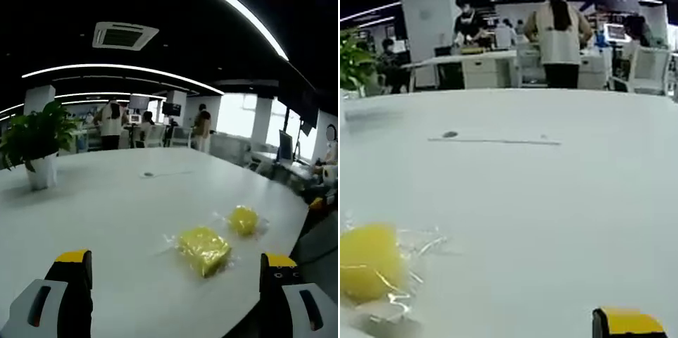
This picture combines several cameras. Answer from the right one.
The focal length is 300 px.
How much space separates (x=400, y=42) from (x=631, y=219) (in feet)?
20.00

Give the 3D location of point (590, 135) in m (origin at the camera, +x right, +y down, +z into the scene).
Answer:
(0.183, -0.073, 0.637)

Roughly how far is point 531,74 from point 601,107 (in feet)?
8.41

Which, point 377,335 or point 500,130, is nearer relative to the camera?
point 377,335

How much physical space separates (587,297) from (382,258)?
0.630ft

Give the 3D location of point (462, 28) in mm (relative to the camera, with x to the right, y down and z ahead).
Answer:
(-573, -2106, 4061)

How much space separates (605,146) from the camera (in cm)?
57.5

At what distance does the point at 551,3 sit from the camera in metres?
2.40

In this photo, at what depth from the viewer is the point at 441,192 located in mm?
428

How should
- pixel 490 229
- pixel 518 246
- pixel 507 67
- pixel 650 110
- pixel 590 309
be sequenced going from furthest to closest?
pixel 507 67
pixel 650 110
pixel 490 229
pixel 518 246
pixel 590 309

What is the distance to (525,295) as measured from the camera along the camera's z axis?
0.839 ft

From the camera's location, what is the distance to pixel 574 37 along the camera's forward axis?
2.49 m

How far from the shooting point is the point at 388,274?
0.746 feet

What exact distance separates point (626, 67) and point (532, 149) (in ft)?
8.15

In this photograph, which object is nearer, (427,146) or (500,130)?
(427,146)

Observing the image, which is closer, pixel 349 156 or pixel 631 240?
pixel 631 240

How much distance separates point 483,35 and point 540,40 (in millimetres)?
1889

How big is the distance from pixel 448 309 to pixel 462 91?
102.0 centimetres

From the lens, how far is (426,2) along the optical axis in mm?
5109

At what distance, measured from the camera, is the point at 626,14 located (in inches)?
109.97

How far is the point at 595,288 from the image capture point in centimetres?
26.1

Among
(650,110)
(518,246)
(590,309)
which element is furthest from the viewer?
(650,110)

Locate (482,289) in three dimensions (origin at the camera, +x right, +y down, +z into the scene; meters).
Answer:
(-0.021, 0.113, 0.262)
